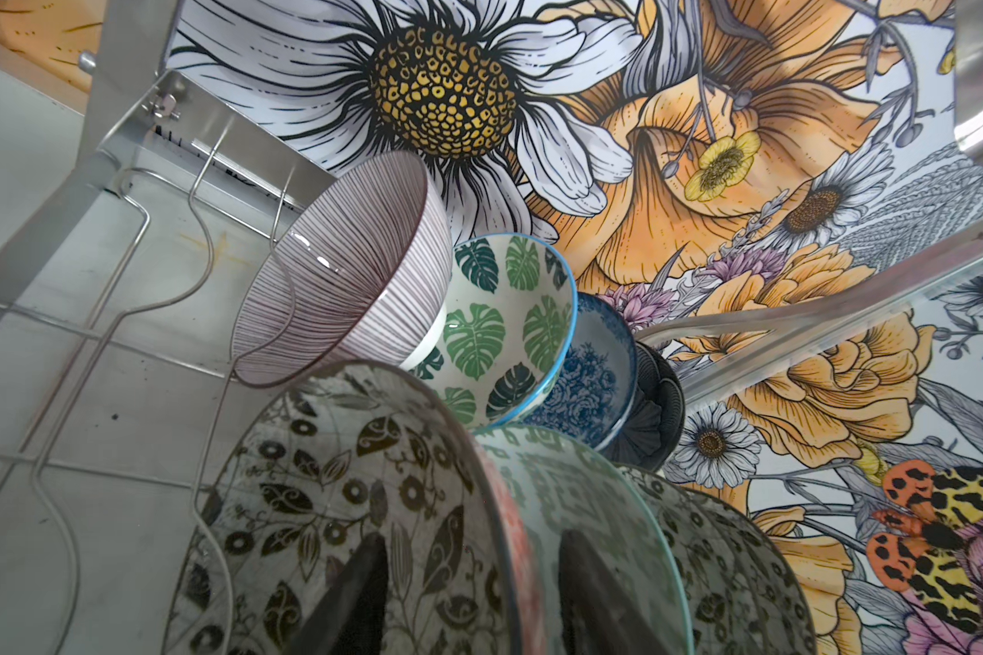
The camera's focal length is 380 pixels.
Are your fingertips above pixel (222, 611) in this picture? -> Yes.
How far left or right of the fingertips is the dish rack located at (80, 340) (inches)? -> It's 6.3 in to the left.
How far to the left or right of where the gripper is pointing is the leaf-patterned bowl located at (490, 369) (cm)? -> Around 1.3 cm to the right.
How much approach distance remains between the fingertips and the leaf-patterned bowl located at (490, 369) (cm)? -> I'd say 14.6 cm.
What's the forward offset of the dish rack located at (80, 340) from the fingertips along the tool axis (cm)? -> Approx. 8.0 cm.
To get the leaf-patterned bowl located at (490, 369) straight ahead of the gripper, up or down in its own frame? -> Move the gripper down.
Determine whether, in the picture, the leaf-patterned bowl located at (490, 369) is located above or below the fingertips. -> In the picture, the leaf-patterned bowl located at (490, 369) is above the fingertips.
